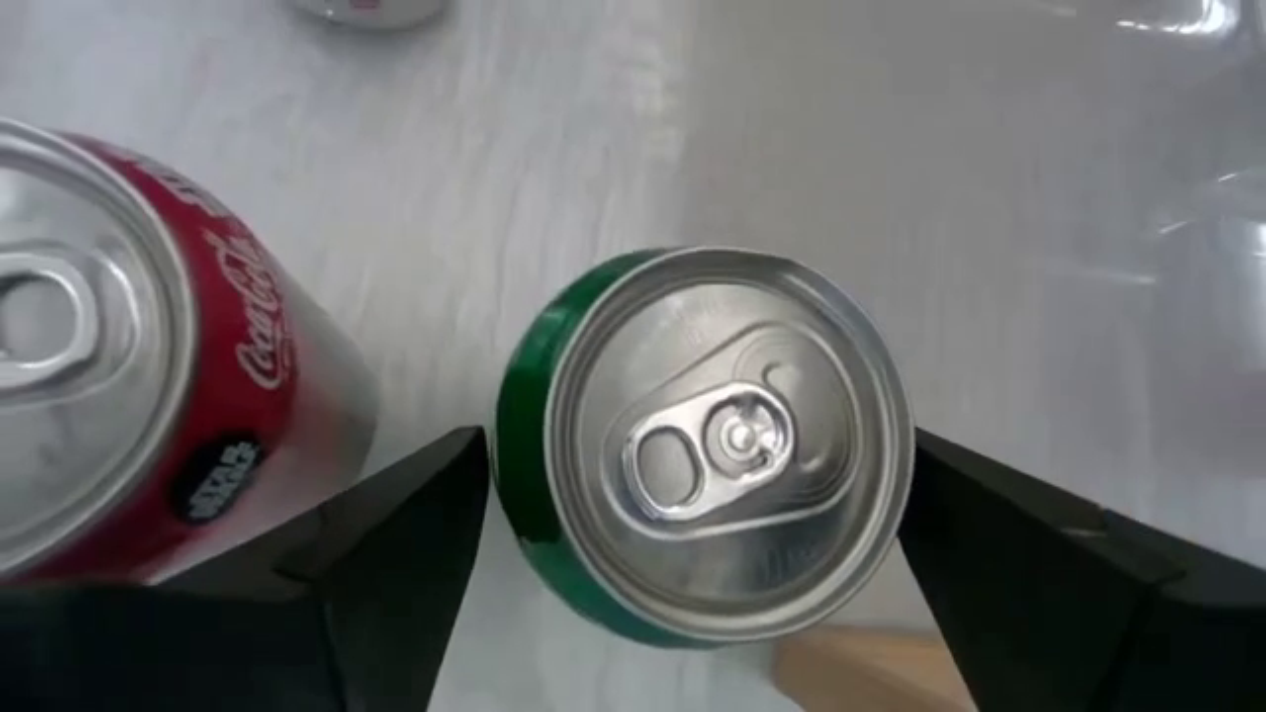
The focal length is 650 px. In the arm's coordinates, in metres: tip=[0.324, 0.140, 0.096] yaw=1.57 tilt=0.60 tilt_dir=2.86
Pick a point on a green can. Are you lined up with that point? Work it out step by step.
Green can: pixel (705, 445)
Where the gripper would land if lowered vertically: (693, 465)
Error right in the picture ≈ -0.005 m
Error up in the picture ≈ 0.001 m
Picture right, in the arm's axes = (cos(yaw), sin(yaw)) = (cos(1.57), sin(1.57)) = (0.001, 1.000)
Picture up, in the arm's axes = (-sin(yaw), cos(yaw)) = (-1.000, 0.001)
Move = error right × picture right + error up × picture up = -0.005 × (0.001, 1.000) + 0.001 × (-1.000, 0.001) = (-0.001, -0.005) m
Target = tip + move = (0.324, 0.140) + (-0.001, -0.005) = (0.323, 0.135) m
Length of the move = √((-0.001)² + (-0.005)²) = 0.005 m
Lined up (within 0.02 m)? 0.005 < 0.02, so yes
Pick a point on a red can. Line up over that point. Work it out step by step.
Red can: pixel (119, 356)
Where the gripper would land if lowered vertically: (693, 465)
Error right in the picture ≈ -0.077 m
Error up in the picture ≈ 0.010 m
Picture right, in the arm's axes = (cos(yaw), sin(yaw)) = (cos(1.57), sin(1.57)) = (0.001, 1.000)
Picture up, in the arm's axes = (-sin(yaw), cos(yaw)) = (-1.000, 0.001)
Move = error right × picture right + error up × picture up = -0.077 × (0.001, 1.000) + 0.010 × (-1.000, 0.001) = (-0.010, -0.077) m
Target = tip + move = (0.324, 0.140) + (-0.010, -0.077) = (0.314, 0.063) m
Length of the move = √((-0.010)² + (-0.077)²) = 0.078 m
Lined up before moving (within 0.02 m)? 0.078 ≥ 0.02, so no
